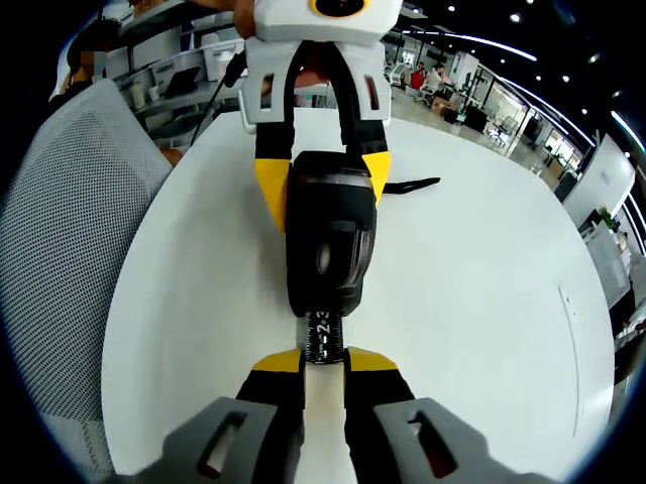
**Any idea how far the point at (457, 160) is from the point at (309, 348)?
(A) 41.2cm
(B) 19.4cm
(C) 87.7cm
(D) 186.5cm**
(A)

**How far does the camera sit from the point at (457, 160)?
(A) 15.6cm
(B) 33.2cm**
(B)

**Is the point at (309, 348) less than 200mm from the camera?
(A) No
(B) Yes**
(B)

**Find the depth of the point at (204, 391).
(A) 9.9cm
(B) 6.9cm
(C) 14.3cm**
(A)

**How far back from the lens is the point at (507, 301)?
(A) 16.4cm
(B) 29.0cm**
(A)

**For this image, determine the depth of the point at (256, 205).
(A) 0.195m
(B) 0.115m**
(A)

